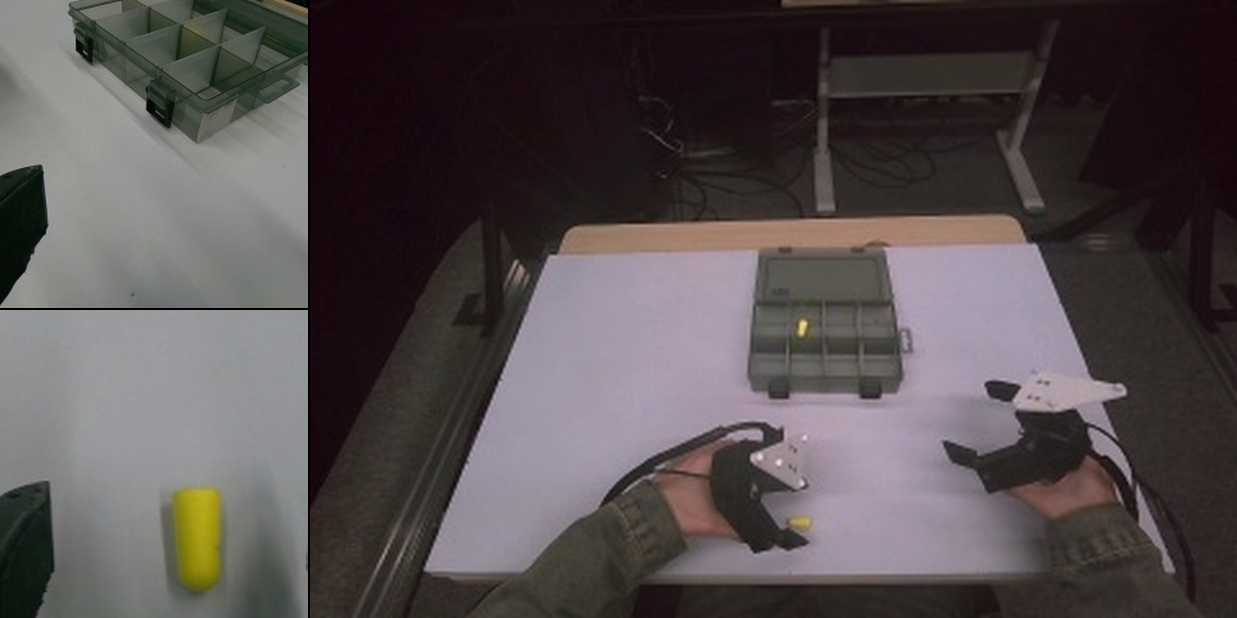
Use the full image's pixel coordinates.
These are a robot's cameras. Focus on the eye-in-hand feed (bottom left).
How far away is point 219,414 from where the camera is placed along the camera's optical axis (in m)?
0.128

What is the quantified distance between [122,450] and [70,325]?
44mm

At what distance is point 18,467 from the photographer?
119 mm

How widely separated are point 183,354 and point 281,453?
0.042 meters

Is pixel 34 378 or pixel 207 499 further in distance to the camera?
pixel 34 378

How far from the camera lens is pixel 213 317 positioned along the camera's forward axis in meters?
0.139

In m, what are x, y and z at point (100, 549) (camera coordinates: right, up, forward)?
(-0.014, -0.023, 0.113)

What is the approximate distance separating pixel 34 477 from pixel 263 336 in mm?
83

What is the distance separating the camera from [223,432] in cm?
12.7

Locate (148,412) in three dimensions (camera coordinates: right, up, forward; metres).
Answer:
(-0.002, 0.015, 0.127)

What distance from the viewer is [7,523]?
7.3 centimetres

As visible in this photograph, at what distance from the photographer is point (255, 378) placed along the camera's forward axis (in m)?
0.133

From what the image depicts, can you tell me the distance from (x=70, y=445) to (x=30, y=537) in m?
0.049

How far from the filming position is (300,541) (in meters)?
0.118

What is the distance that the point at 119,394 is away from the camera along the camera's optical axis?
0.128 meters

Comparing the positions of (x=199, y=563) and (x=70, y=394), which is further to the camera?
(x=70, y=394)
